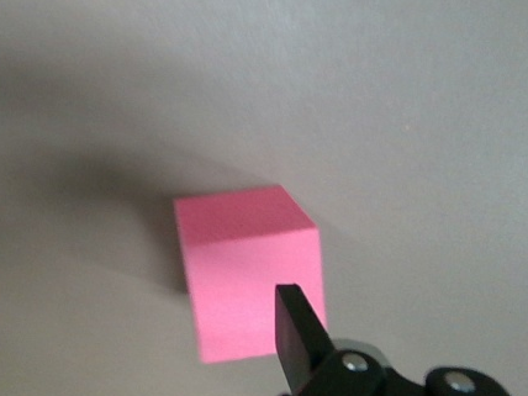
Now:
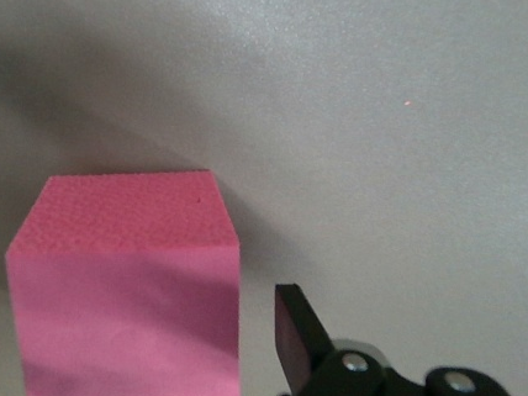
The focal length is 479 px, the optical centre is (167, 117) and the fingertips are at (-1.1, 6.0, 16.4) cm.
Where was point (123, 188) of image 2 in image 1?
[230, 202]
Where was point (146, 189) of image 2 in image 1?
[244, 200]
